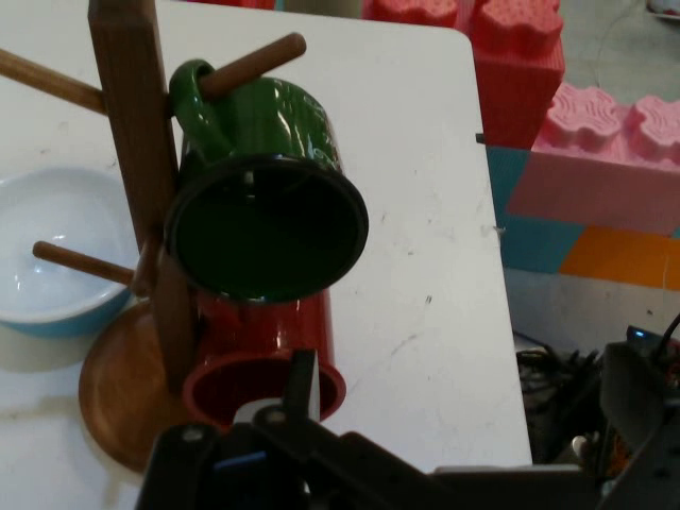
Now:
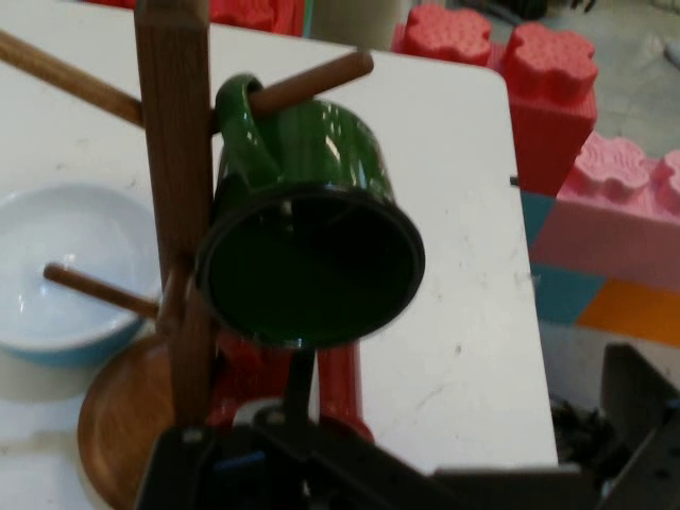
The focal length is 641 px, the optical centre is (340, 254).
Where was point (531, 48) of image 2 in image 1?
[497, 4]
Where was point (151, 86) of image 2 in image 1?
[108, 79]
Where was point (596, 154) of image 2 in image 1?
[568, 105]
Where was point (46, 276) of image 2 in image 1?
[36, 255]
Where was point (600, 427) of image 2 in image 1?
[580, 366]
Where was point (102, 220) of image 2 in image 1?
[86, 200]
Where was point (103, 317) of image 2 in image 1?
[94, 290]
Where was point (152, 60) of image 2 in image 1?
[107, 56]
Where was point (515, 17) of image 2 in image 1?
out of view
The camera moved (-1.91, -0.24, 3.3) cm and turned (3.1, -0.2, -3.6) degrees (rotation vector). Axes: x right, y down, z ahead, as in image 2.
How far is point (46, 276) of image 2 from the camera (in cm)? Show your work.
In image 1: (36, 255)
Lens distortion: small
With the camera's turn undone = (36, 255) rotated by (-3.1, 0.2, 3.6) degrees = (38, 271)
Disparity in x = 38 − 46 = -8 px, too small to triangulate
Depth ≈ 29.7 cm
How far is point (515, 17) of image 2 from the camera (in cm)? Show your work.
In image 1: out of view, so can't triangulate
Depth ≈ 197.2 cm
